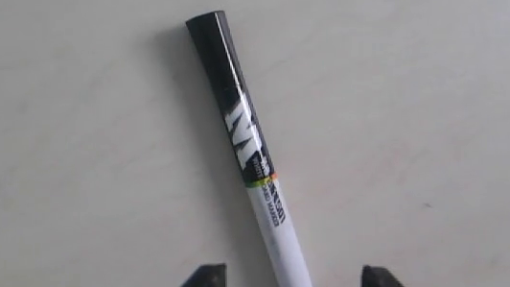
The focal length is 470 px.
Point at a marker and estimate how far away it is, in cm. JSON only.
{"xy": [257, 164], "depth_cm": 20.9}
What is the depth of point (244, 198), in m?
0.22
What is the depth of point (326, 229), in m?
0.23
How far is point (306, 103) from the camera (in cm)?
22.1
